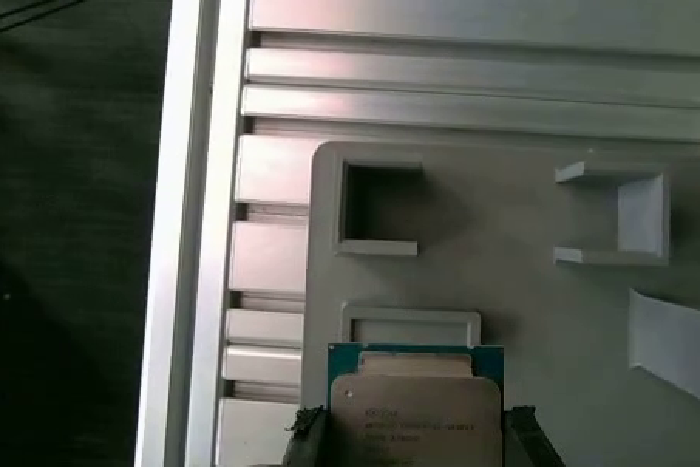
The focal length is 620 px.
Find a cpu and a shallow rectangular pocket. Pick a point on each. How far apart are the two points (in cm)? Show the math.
Cpu: at (411, 422), depth ≈ 15.1 cm
Shallow rectangular pocket: at (410, 327), depth ≈ 25.7 cm
Difference in the image plane ≈ 0.5 cm
Depth difference = 25.7 - 15.1 = 10.6 cm
Distance = √(difference in the image plane² + depth difference²) = √(0.5² + 10.6²) = 10.6 cm
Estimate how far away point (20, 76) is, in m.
1.15
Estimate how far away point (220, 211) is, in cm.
28.0
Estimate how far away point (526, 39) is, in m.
0.28
